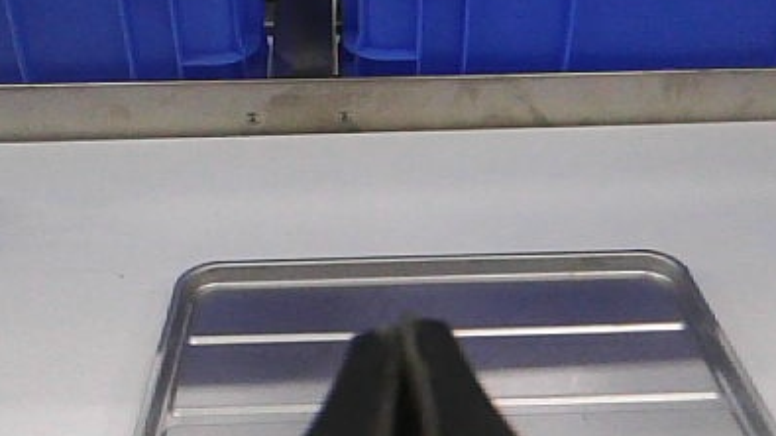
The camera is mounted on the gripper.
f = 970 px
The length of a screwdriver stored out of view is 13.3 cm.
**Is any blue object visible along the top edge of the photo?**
Yes.

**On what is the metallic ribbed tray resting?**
The metallic ribbed tray is resting on a white surface.

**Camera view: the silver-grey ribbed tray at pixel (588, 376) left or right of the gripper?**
Right, as far as I can tell.

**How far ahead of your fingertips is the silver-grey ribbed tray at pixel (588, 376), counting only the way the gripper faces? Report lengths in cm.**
Approx. 24.0 cm.

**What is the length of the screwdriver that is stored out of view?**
13.3 cm

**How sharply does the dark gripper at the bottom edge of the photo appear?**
It appears blurry.

